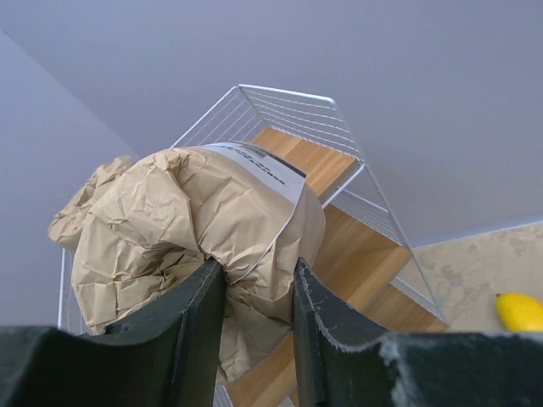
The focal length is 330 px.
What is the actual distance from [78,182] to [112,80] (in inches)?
7.31

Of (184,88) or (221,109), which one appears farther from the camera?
(184,88)

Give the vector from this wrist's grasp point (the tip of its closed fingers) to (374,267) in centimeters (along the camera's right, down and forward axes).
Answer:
(13.2, 5.3, 26.9)

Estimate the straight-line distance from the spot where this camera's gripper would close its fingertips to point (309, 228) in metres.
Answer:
0.03

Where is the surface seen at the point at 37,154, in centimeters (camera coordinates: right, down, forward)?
(-38.4, -8.3, 52.4)

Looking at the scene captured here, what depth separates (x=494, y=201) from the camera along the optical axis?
58.4 cm

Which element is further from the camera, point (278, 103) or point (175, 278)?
point (278, 103)

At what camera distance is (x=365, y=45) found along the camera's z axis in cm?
43.7

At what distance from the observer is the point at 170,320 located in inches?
2.99

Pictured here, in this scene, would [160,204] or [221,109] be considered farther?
[221,109]

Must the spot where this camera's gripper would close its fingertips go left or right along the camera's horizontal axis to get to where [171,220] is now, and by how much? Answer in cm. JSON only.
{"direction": "left", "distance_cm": 3.1}

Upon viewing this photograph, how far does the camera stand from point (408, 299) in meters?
0.61

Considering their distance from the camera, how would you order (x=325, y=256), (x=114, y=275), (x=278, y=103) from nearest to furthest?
(x=114, y=275) → (x=278, y=103) → (x=325, y=256)

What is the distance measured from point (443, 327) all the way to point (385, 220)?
0.28 metres

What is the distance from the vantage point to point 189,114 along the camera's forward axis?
0.55 meters

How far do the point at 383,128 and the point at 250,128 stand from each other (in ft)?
0.69

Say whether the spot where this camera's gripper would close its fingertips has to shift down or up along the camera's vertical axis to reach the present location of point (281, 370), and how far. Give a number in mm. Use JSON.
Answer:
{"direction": "down", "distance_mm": 177}

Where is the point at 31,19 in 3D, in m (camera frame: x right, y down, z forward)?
(-0.340, -0.258, 0.454)

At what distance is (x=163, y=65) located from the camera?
49.2 centimetres

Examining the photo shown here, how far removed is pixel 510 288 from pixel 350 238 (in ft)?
1.01

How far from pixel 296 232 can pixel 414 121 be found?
1.450ft

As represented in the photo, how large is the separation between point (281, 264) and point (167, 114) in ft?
1.64

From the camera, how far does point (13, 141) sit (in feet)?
1.65

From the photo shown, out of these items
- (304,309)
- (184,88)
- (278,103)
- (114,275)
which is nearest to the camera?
(304,309)

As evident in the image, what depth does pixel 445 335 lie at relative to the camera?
0.03 metres

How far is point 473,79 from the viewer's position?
0.44 metres

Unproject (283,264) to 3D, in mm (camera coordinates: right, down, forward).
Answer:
(3, 22, 126)
